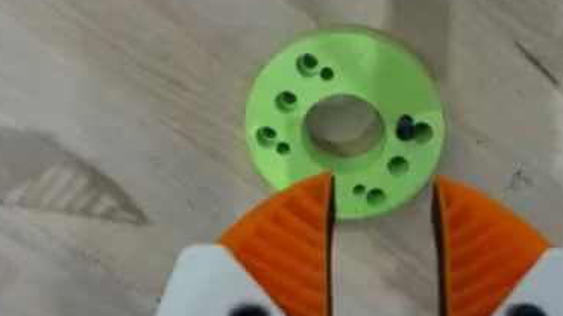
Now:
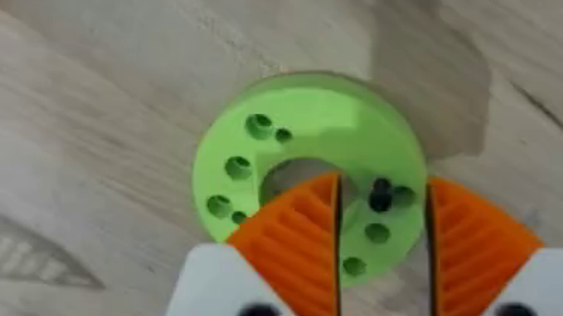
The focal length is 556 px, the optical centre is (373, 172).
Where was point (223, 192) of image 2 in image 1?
[271, 123]
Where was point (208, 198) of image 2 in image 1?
[257, 129]
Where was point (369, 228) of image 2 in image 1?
[391, 162]
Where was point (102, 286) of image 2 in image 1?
[147, 222]
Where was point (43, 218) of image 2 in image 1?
[102, 153]
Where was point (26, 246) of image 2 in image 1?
[83, 181]
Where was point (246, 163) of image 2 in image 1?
[291, 101]
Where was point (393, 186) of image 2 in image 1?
[415, 121]
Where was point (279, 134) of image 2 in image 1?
[323, 73]
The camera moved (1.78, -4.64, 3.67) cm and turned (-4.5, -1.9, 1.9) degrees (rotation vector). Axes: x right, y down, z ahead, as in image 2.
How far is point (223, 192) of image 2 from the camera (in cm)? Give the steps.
Same point in image 1: (271, 123)
Lens distortion: small
With the camera's turn undone = (271, 123) rotated by (4.5, 1.9, -1.9) degrees = (287, 82)
Disparity in y = 82 − 192 = -110 px
Pixels from centre = 82 − 172 = -90 px
Depth = (focal length × move down − pixels from centre × move ahead) ÷ disparity = (556 × (-4.64) − (-90) × 3.67) ÷ (-110) = (-2579.84 − (-330.3)) ÷ (-110) = -2249.54 ÷ (-110) = 20.5 cm
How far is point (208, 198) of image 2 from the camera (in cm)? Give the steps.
Same point in image 1: (257, 129)
Lens distortion: small
With the camera's turn undone = (257, 129) rotated by (4.5, 1.9, -1.9) degrees = (273, 89)
Disparity in y = 89 − 198 = -109 px
Pixels from centre = 89 − 172 = -83 px
Depth = (focal length × move down − pixels from centre × move ahead) ÷ disparity = (556 × (-4.64) − (-83) × 3.67) ÷ (-109) = (-2579.84 − (-304.61)) ÷ (-109) = -2275.23 ÷ (-109) = 20.9 cm
